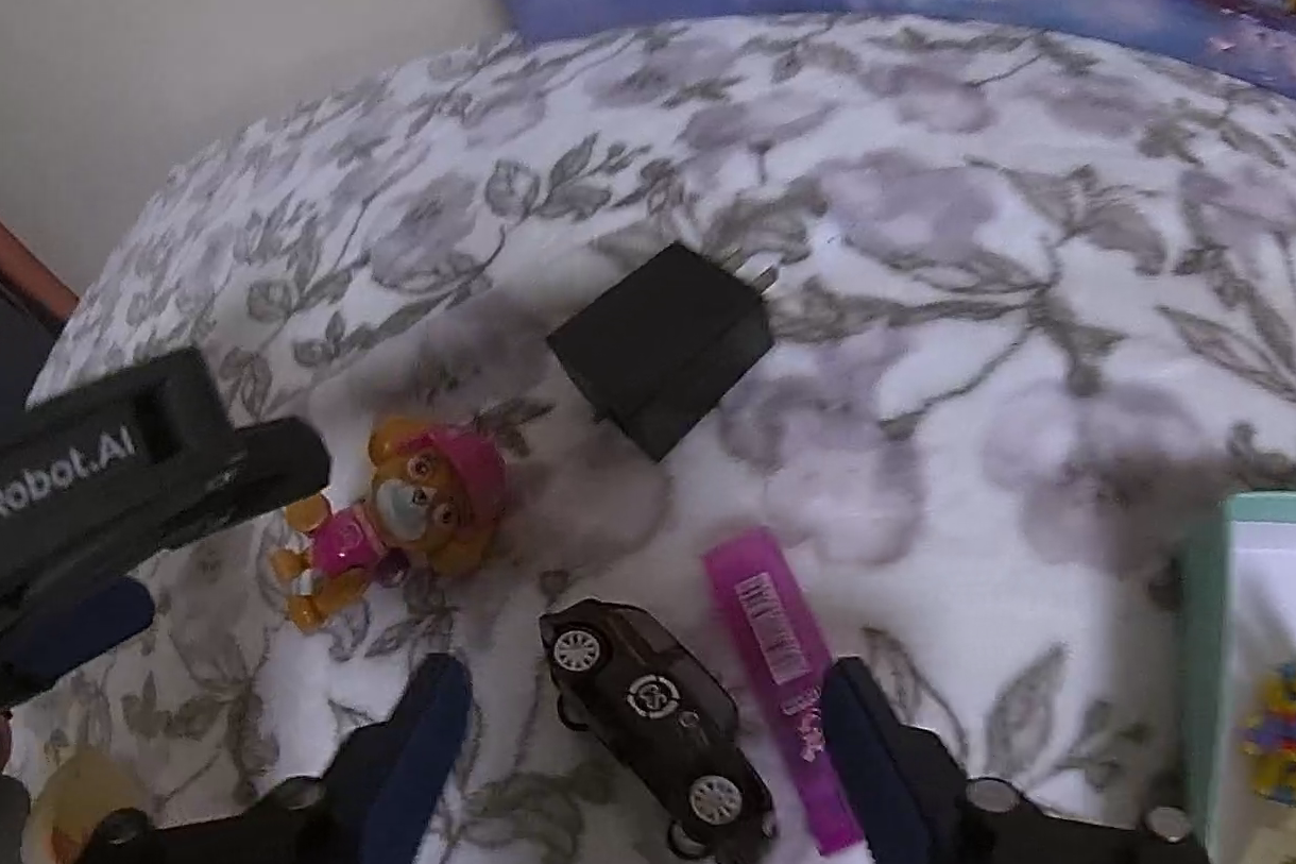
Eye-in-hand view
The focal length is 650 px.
Query: Tell me if the black toy car would slide into a 1.6 cm opening without touching the sides. Answer yes or no.
Result: No.
Query: I'd like the distance from the camera to the black toy car. No need to be exact. Answer in a sentence.
Result: The camera is 13 cm from the black toy car.
